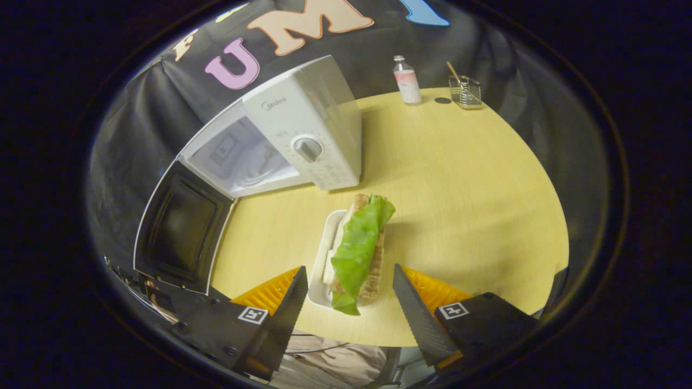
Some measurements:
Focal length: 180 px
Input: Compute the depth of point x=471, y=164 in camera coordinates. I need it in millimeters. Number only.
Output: 253
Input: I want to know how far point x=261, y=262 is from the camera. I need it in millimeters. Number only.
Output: 305
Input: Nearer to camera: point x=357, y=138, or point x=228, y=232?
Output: point x=357, y=138
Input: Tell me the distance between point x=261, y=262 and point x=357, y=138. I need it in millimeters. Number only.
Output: 359
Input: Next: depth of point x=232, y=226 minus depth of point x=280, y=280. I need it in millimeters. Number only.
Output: 307
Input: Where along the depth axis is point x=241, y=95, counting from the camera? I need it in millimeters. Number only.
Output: 536
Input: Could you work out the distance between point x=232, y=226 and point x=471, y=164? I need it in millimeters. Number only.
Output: 608
